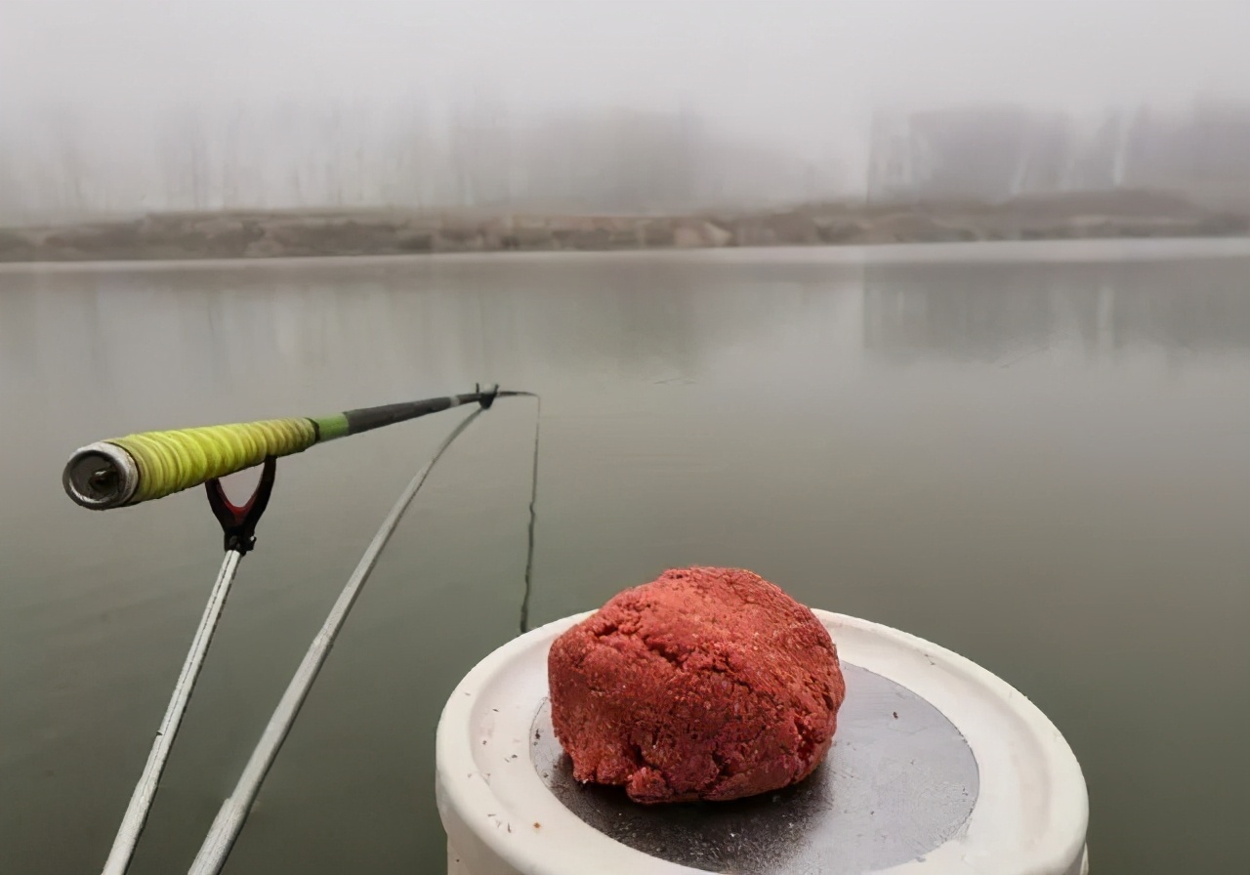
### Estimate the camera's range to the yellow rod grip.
0.680 m.

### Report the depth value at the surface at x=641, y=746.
0.778 m.

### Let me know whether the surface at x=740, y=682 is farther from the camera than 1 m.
No.

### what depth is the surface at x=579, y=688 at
0.807 m.

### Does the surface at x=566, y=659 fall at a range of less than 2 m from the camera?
Yes.

